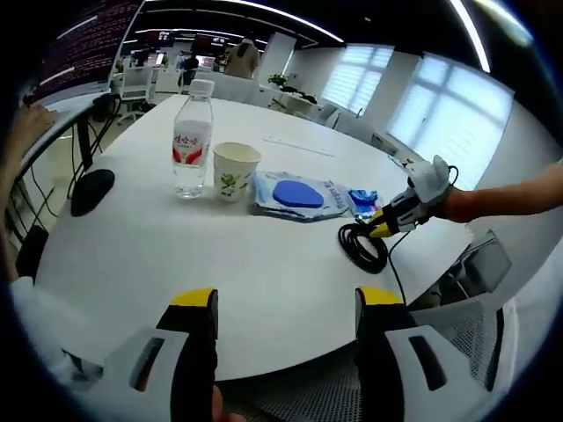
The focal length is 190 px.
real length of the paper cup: 91 mm.
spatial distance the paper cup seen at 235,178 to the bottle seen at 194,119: 102 mm.
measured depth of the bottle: 187 mm.
